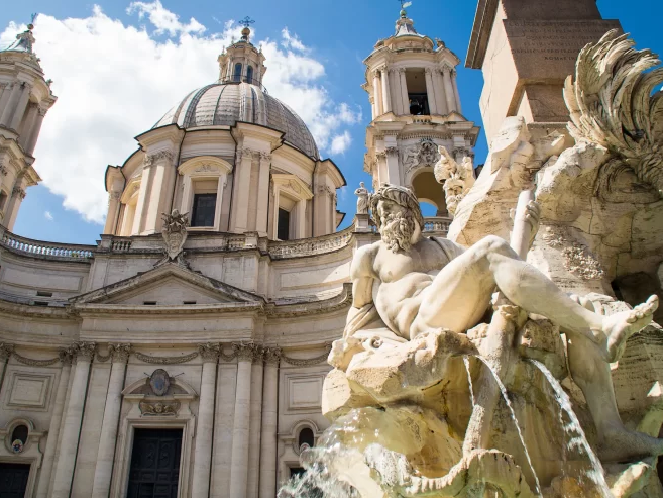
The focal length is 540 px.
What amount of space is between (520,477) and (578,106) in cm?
319

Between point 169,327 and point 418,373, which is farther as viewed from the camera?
point 169,327

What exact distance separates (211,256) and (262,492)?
28.5ft

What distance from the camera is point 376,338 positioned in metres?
3.18

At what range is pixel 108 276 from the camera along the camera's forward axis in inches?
804

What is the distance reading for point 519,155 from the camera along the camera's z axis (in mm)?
4578

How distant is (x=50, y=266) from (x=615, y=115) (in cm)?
2089

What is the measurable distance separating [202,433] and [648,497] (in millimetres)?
15903

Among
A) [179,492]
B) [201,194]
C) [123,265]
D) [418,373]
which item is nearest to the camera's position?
[418,373]

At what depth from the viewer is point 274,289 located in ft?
67.4

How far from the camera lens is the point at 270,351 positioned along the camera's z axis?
18.9 metres

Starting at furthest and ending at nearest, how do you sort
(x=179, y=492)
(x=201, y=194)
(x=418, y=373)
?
(x=201, y=194) > (x=179, y=492) > (x=418, y=373)

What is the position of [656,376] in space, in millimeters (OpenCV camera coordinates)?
(1838, 720, 3073)

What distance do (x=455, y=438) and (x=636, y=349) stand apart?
121 cm

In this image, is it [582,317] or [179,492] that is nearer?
[582,317]

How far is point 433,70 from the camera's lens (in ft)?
79.8

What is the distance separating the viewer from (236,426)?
1706 cm

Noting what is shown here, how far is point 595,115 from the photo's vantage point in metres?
4.31

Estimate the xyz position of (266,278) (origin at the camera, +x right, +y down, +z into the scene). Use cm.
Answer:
(-245, 111, 2049)

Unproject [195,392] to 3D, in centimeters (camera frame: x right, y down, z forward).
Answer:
(-450, 474, 1788)

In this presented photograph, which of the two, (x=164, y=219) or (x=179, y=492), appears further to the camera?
(x=164, y=219)

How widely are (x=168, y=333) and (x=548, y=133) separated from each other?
16.5 m

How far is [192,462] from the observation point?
662 inches
